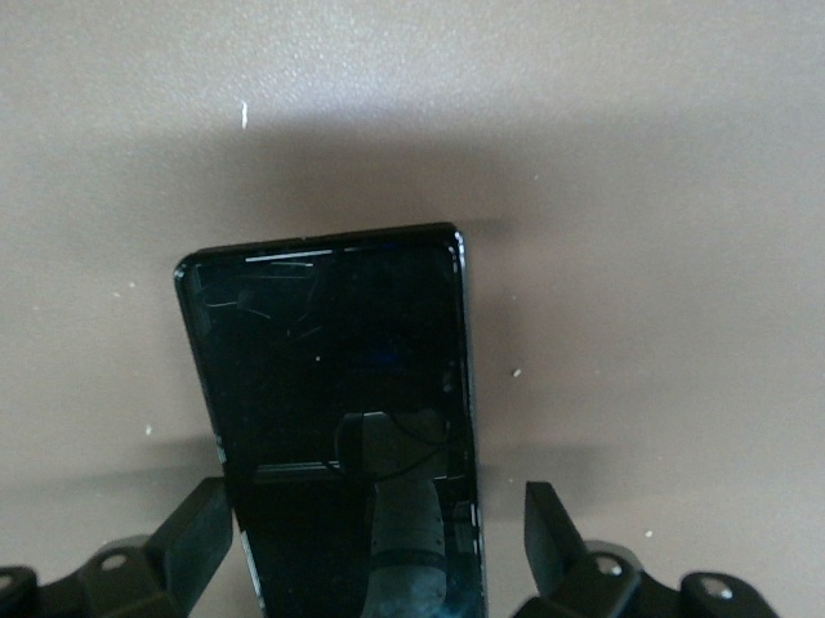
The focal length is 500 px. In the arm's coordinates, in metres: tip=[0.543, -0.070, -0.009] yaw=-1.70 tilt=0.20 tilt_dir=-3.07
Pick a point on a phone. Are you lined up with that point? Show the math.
Phone: pixel (328, 340)
Going straight down, the gripper lands at: (382, 492)
Offset right in the image ≈ -0.011 m
Offset up in the image ≈ 0.062 m
Image right, in the arm's axes = (cos(yaw), sin(yaw)) = (cos(-1.70), sin(-1.70)) = (-0.129, -0.992)
Image up, in the arm's axes = (-sin(yaw), cos(yaw)) = (0.992, -0.129)
Move = offset right × image right + offset up × image up = -0.011 × (-0.129, -0.992) + 0.062 × (0.992, -0.129) = (0.063, 0.003) m
New position = tip + move = (0.543, -0.070) + (0.063, 0.003) = (0.606, -0.067) m
Length of the move = √(0.063² + 0.003²) = 0.063 m
Lined up (within 0.02 m)? 0.063 ≥ 0.02, so no
